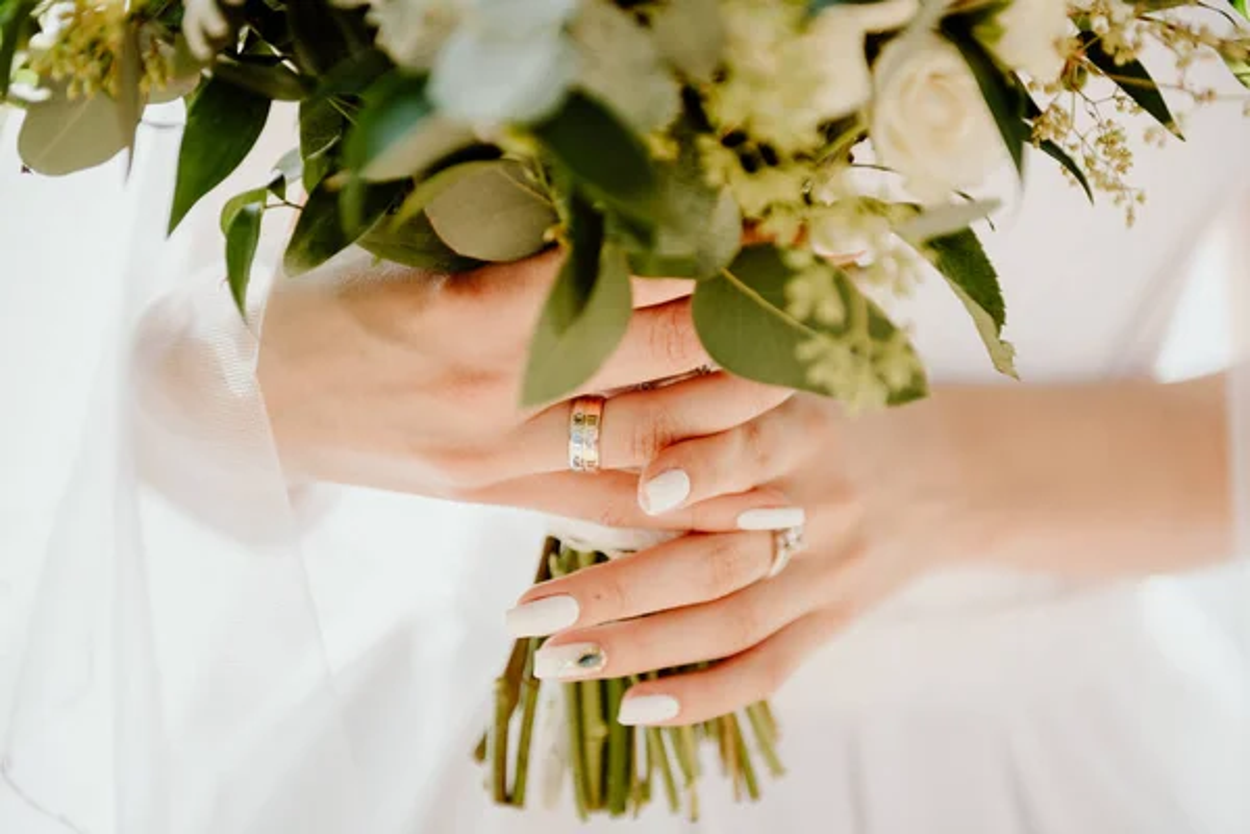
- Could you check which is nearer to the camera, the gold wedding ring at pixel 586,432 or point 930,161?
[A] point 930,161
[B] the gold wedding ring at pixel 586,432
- [A] point 930,161
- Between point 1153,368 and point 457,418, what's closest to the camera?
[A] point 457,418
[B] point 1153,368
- [A] point 457,418
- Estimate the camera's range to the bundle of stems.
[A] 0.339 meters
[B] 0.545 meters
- [B] 0.545 meters
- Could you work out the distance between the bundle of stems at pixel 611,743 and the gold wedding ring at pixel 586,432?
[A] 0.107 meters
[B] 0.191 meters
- [A] 0.107 meters
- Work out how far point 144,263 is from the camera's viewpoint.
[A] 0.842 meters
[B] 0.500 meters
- [B] 0.500 meters
